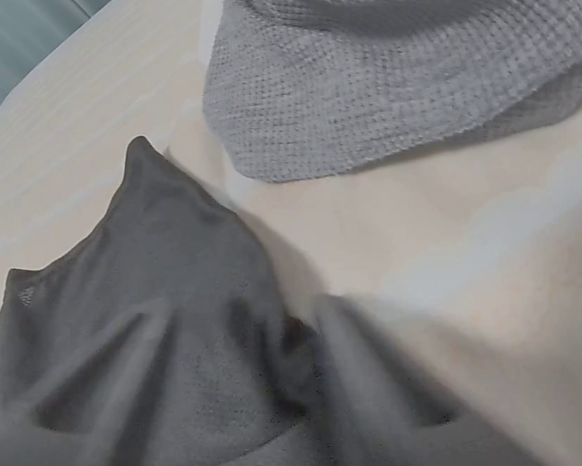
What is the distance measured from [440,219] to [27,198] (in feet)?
1.19

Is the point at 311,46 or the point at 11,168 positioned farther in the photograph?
the point at 11,168

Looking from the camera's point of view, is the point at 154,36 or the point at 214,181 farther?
the point at 154,36

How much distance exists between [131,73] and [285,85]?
0.927 ft

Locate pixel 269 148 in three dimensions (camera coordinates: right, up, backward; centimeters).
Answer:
(-0.8, 3.2, -13.8)

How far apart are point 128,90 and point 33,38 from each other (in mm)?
1426

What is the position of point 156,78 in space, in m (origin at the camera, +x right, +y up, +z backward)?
(-0.116, 0.130, -0.282)

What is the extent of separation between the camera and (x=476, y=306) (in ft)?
0.30

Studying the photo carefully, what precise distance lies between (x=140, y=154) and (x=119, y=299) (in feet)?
0.29

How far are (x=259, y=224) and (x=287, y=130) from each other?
0.04m

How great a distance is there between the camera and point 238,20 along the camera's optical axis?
0.13 meters

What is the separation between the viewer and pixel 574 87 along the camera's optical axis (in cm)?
8.2

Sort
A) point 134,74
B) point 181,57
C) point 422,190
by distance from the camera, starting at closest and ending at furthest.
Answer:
1. point 422,190
2. point 181,57
3. point 134,74

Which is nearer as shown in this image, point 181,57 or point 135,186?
point 135,186

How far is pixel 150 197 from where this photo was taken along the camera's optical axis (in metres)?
0.17

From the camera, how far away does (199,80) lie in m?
0.23

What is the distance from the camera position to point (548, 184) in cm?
9.4

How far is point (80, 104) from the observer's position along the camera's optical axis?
0.38 meters

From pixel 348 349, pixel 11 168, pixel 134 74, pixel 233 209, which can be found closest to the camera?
pixel 348 349

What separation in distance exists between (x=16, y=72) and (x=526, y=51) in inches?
74.80

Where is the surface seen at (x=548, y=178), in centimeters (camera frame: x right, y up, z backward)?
(7.3, 1.1, -9.4)

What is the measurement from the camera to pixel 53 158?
329mm

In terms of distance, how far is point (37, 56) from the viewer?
1.23 m
